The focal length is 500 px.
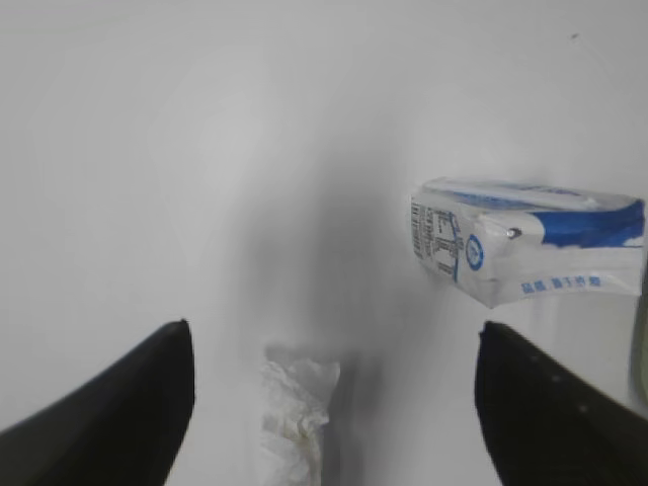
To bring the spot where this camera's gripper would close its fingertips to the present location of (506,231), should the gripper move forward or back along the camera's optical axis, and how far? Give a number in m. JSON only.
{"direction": "forward", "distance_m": 0.083}

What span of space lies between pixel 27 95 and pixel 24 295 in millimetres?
115

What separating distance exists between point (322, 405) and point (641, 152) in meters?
0.248

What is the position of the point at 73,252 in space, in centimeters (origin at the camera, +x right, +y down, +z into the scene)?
(-14.7, 1.5, 29.4)

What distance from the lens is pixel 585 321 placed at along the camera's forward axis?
316 millimetres

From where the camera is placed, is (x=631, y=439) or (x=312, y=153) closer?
(x=631, y=439)

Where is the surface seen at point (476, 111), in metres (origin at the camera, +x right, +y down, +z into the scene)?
(0.092, -0.069, 0.301)

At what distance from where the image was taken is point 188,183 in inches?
11.58

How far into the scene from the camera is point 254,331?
305mm

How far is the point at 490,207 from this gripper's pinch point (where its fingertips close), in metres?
0.125

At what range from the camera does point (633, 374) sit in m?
0.321

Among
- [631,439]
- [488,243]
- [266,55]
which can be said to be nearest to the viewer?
[631,439]

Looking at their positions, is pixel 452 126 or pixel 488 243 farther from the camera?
pixel 452 126

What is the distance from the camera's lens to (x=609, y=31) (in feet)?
0.990

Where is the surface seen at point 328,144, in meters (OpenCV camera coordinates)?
(0.003, -0.049, 0.297)

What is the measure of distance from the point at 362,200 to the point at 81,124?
168 mm

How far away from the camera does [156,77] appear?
0.287 m

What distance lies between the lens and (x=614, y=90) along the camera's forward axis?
30.5cm

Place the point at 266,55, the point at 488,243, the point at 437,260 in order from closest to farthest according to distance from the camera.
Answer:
the point at 488,243
the point at 437,260
the point at 266,55

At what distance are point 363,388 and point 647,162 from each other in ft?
0.736

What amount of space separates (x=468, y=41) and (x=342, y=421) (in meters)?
0.245

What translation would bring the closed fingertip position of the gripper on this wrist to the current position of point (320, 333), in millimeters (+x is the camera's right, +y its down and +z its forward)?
(-5, 35, 188)

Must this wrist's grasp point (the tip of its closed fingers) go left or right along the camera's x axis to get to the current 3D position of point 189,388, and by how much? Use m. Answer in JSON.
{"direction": "left", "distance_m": 0.034}

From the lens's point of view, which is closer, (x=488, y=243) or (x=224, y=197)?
(x=488, y=243)

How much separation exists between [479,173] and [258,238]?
140 millimetres

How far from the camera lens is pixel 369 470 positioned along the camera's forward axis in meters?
0.318

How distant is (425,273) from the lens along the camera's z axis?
308 mm
